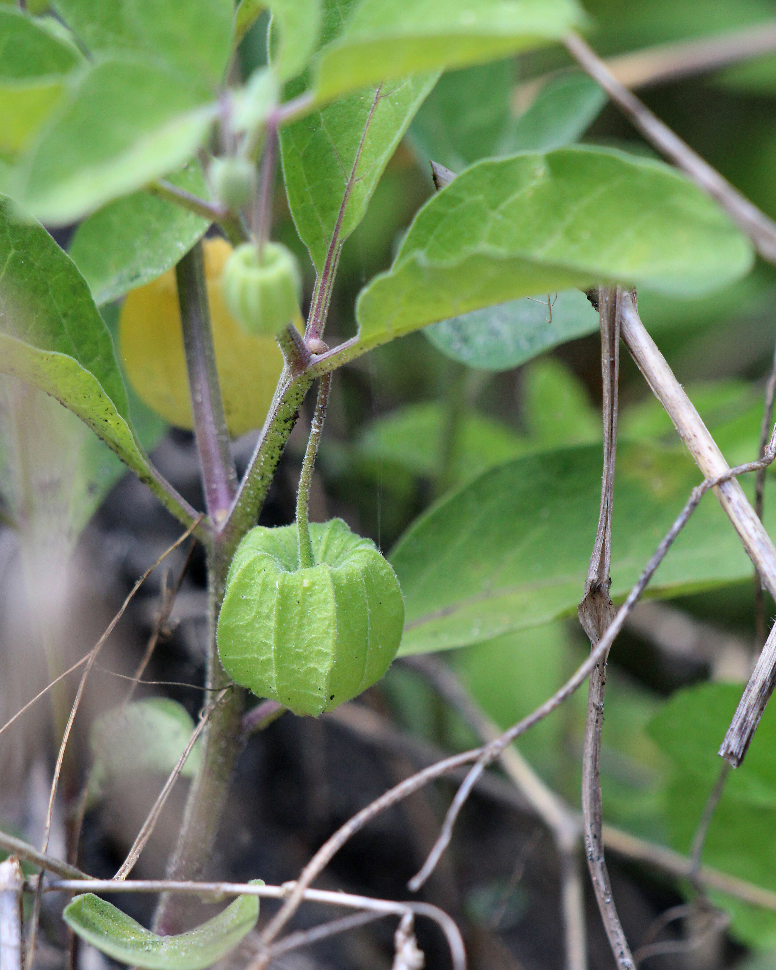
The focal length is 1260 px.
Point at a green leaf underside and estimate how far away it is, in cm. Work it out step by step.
Pixel: (551, 237)
Opposite edges: (362, 292), (720, 211)
Size in pixels = sqrt((720 - 362)^2 + (292 - 211)^2) = 367 px
True size: about 4.6 cm
Distance = focal length * true size / size in pixels = 1260 * 4.6 / 367 = 15.8 cm
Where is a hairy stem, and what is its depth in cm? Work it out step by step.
Pixel: (217, 568)
Opposite edges: (174, 931), (198, 243)
Size in pixels = sqrt((198 - 174)^2 + (931 - 243)^2) = 688 px
True size: about 11.1 cm
Distance = focal length * true size / size in pixels = 1260 * 11.1 / 688 = 20.3 cm
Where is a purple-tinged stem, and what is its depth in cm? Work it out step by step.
Pixel: (205, 387)
Opposite edges: (189, 251), (222, 521)
Size in pixels = sqrt((222 - 189)^2 + (521 - 251)^2) = 272 px
True size: about 4.5 cm
Distance = focal length * true size / size in pixels = 1260 * 4.5 / 272 = 20.8 cm
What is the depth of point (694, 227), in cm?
15.4
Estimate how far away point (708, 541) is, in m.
0.225
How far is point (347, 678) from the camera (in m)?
0.181
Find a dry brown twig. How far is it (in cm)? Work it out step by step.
Pixel: (166, 792)
Opposite edges: (119, 879), (226, 687)
Size in pixels = sqrt((226 - 119)^2 + (879 - 687)^2) = 220 px
True size: about 3.5 cm
Distance = focal length * true size / size in pixels = 1260 * 3.5 / 220 = 20.0 cm
